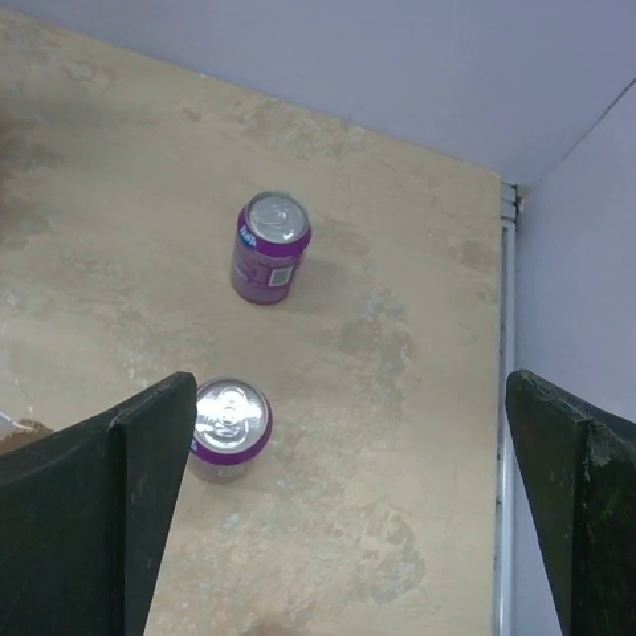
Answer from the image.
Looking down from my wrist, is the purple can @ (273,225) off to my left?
Yes

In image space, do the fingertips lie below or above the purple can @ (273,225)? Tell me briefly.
In the 2D image, the fingertips are below the purple can @ (273,225).

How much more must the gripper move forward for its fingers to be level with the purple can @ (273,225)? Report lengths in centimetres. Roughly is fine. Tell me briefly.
About 26 cm, forward only.

